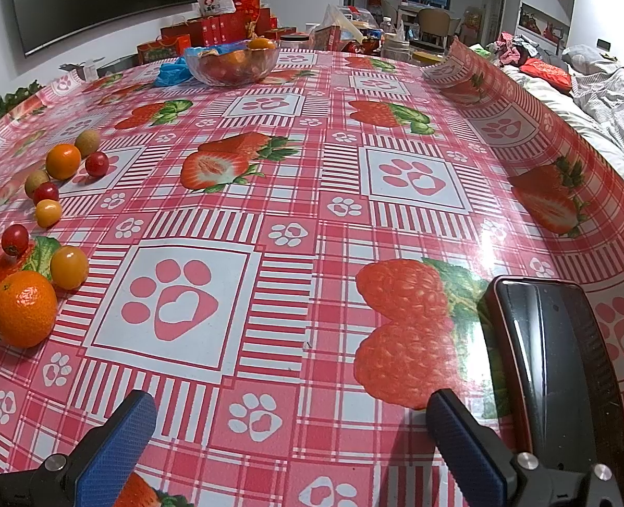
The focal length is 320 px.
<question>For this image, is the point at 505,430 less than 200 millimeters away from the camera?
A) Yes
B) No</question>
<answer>A) Yes</answer>
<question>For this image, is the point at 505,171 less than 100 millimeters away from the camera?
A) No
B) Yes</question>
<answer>A) No</answer>
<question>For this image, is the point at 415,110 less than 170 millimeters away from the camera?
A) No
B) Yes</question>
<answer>A) No</answer>
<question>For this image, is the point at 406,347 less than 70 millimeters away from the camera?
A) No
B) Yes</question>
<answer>A) No</answer>
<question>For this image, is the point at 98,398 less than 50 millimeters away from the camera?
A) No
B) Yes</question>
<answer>A) No</answer>
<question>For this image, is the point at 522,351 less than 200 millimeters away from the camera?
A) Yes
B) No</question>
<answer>A) Yes</answer>
